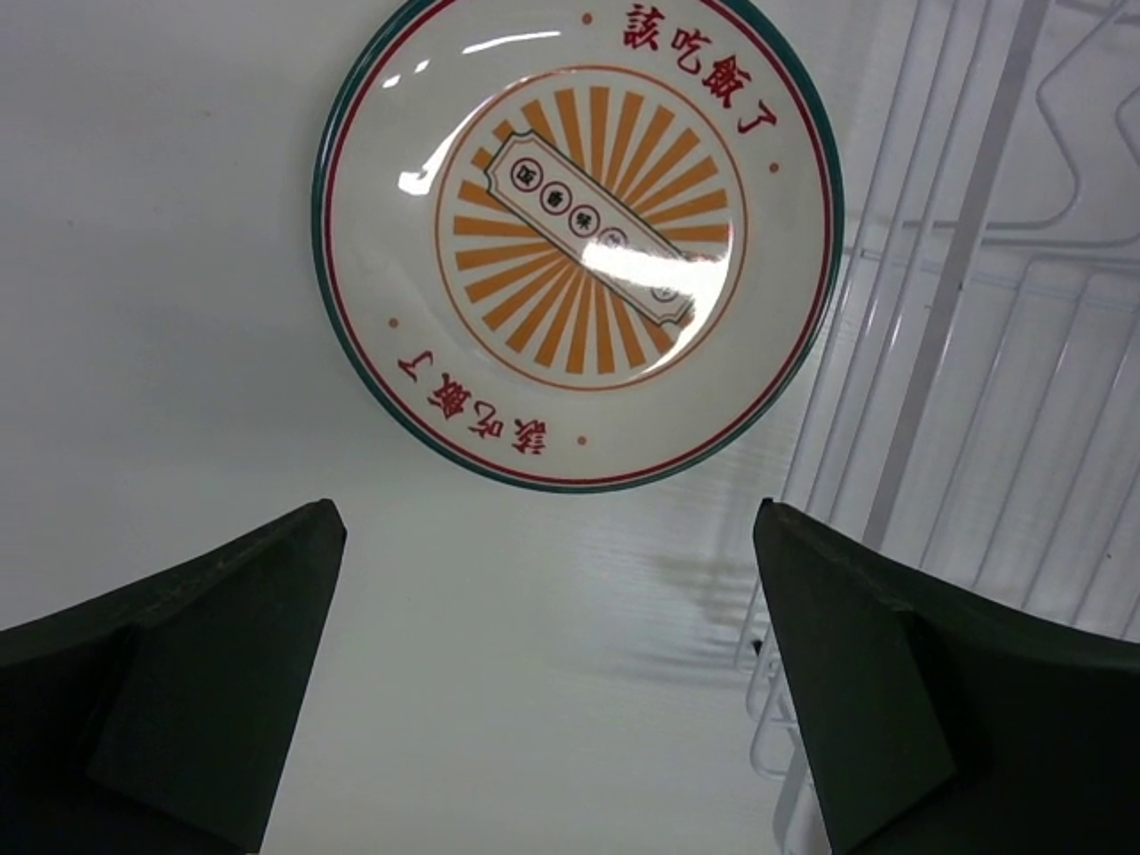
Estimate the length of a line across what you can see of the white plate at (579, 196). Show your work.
Physical size ≈ 19.9 cm
Opposite edges: (314, 245), (839, 245)
Size in the image = 839 − 314 = 525 px
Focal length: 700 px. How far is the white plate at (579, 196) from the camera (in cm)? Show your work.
Depth = focal length × physical size / size in the image = 700 × 19.9 / 525 = 26.5 cm
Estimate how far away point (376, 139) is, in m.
0.25
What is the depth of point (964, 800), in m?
0.07
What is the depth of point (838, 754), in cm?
10.3
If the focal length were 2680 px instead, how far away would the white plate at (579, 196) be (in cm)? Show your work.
Depth = focal length × physical size / size in the image = 2680 × 19.9 / 525 = 101.6 cm
